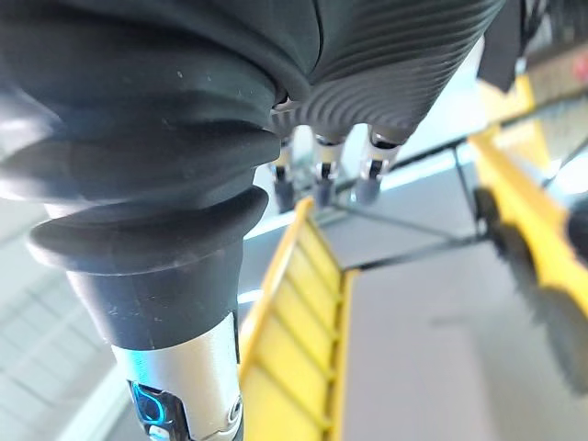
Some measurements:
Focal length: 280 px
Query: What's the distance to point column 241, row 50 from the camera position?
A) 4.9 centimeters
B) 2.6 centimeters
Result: A) 4.9 centimeters
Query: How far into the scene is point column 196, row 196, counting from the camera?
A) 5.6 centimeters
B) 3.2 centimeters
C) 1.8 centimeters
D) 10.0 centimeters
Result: A) 5.6 centimeters
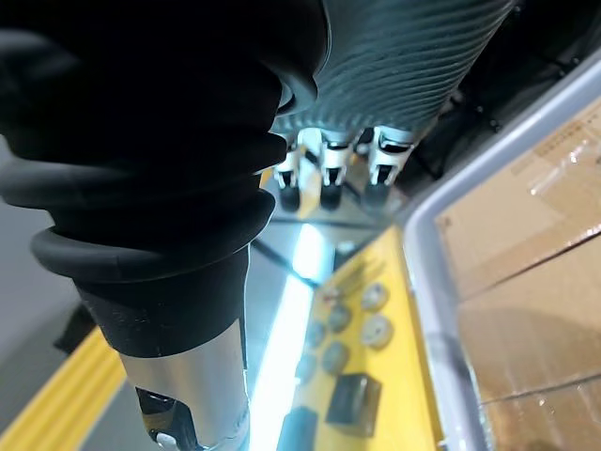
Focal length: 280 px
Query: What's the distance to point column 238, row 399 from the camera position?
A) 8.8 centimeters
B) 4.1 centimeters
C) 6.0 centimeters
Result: A) 8.8 centimeters
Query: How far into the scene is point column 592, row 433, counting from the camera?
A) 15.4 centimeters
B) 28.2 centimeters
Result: A) 15.4 centimeters
